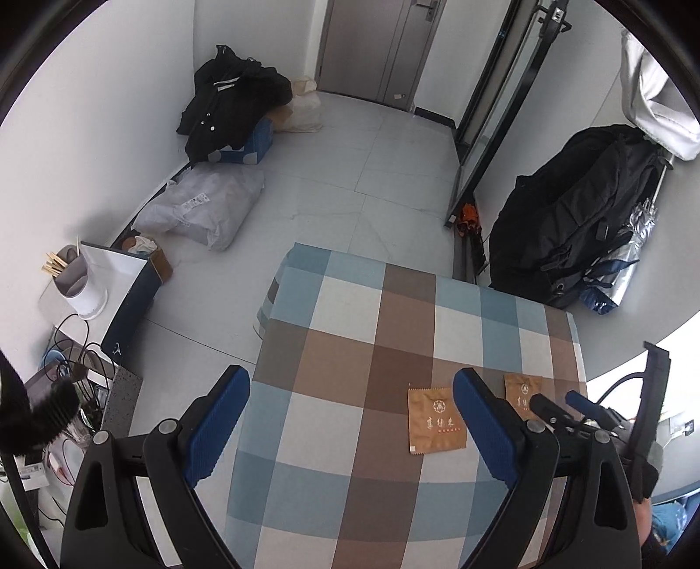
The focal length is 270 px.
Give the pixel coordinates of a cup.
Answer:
(83, 285)

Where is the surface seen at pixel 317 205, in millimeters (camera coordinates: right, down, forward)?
(-121, -356, 978)

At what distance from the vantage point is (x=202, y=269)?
29.26 inches

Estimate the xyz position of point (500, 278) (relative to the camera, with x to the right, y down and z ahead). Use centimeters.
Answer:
(32.0, -4.3, 50.6)

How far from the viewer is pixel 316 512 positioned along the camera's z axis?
0.170 meters

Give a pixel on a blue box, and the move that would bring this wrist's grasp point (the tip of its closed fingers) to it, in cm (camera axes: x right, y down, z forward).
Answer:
(258, 141), offset (-39.1, -71.3, 84.0)

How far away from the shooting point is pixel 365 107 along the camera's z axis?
5.552 ft

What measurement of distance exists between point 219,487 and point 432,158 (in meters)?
1.769

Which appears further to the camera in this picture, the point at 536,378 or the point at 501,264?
the point at 501,264

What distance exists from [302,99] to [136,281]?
1203 millimetres

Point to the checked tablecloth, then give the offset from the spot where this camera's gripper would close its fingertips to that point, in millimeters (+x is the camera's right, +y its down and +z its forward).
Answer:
[341,333], offset (-7, -2, 127)

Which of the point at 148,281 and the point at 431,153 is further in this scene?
the point at 431,153

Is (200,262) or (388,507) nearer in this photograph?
(388,507)

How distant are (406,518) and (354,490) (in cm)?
5.8

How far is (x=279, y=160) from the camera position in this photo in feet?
3.613

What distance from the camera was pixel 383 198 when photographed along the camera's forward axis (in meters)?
1.076

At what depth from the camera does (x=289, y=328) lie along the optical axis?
0.250m

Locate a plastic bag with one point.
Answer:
(206, 208)

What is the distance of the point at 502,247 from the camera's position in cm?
51.9

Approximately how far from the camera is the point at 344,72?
5.404 ft

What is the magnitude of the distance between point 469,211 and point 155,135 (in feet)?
4.143
